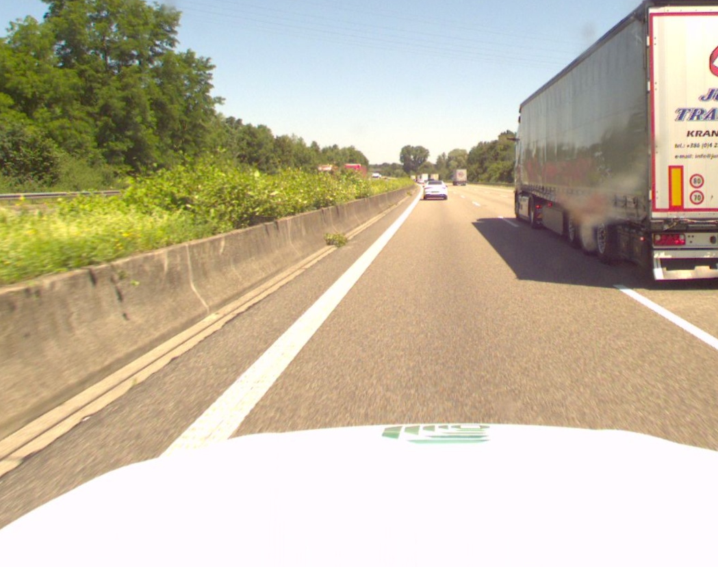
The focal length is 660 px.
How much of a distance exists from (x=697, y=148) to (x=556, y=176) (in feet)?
26.4

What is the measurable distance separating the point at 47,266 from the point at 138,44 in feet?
183

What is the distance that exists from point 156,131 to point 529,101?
4979cm

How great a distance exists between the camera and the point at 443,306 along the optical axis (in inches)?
314

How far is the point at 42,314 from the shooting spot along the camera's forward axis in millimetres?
5191

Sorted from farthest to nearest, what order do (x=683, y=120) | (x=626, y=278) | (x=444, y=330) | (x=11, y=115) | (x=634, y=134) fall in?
(x=11, y=115) > (x=626, y=278) > (x=634, y=134) > (x=683, y=120) > (x=444, y=330)

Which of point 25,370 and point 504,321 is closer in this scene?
point 25,370

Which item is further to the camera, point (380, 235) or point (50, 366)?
point (380, 235)

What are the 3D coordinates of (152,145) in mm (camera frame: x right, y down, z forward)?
(-17589, -12011, 58343)

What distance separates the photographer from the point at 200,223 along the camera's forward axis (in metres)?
9.35

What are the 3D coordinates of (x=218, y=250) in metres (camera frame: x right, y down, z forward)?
(-1.79, -0.47, 8.97)

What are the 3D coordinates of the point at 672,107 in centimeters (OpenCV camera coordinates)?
(369, -202, 723)

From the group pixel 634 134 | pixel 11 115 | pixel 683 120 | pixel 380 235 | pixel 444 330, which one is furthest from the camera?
pixel 11 115

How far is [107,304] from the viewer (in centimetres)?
609

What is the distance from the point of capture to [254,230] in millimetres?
10624

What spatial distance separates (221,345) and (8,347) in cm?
203

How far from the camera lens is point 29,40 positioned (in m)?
52.9

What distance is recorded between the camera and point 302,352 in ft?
20.0

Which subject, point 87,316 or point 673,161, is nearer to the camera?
point 87,316

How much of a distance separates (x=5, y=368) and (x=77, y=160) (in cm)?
4975

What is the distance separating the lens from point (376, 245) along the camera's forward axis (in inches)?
601

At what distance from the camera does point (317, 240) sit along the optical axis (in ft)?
48.8

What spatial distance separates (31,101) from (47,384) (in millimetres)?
59444
